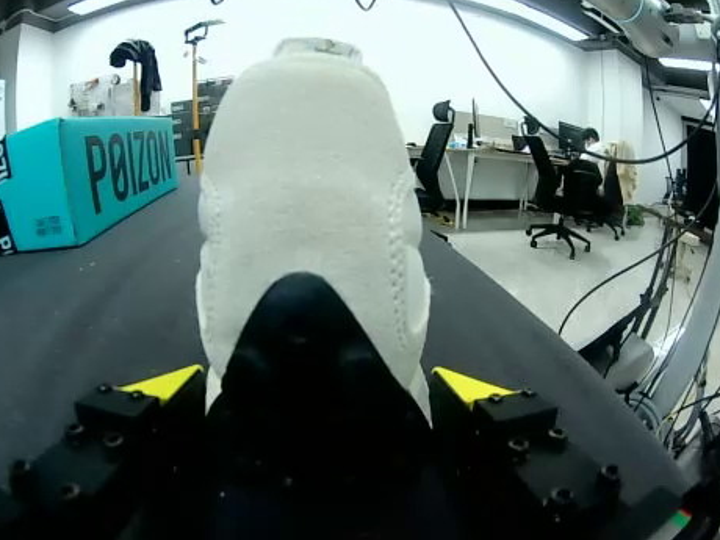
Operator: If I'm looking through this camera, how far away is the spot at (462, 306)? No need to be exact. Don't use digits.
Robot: twenty-one centimetres
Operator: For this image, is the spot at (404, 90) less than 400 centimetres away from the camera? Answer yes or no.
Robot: yes
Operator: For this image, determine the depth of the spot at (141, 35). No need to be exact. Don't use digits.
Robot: two hundred fifteen centimetres
